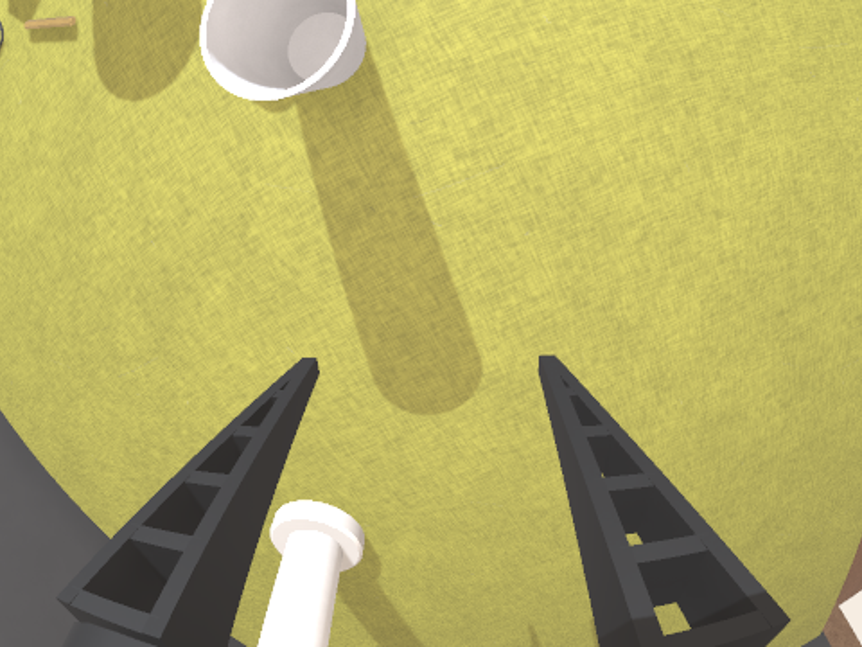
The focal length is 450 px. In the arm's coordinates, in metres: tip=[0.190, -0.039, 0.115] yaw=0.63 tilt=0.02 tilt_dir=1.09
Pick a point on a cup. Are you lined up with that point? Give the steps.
Cup: pixel (281, 45)
Going straight down, the gripper lands at: (439, 227)
Offset right in the image ≈ -0.088 m
Offset up in the image ≈ 0.116 m
Image right, in the arm's axes = (cos(yaw), sin(yaw)) = (cos(0.63), sin(0.63)) = (0.808, 0.589)
Image up, in the arm's axes = (-sin(yaw), cos(yaw)) = (-0.589, 0.808)
Move = offset right × image right + offset up × image up = -0.088 × (0.808, 0.589) + 0.116 × (-0.589, 0.808) = (-0.139, 0.042) m
New position = tip + move = (0.190, -0.039) + (-0.139, 0.042) = (0.051, 0.003) m
Length of the move = √((-0.139)² + 0.042²) = 0.145 m
Lined up (within 0.02 m)? 0.145 ≥ 0.02, so no
